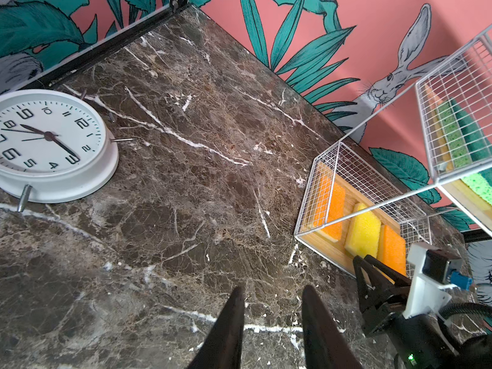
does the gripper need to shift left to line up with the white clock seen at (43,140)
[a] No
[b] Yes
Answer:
[b]
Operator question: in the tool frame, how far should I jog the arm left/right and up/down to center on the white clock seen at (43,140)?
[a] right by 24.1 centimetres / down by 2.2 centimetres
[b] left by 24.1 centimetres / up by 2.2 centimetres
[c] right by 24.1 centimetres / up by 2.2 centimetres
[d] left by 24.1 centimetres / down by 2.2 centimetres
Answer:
[b]
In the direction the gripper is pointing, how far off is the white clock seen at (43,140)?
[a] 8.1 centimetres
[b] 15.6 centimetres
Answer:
[b]
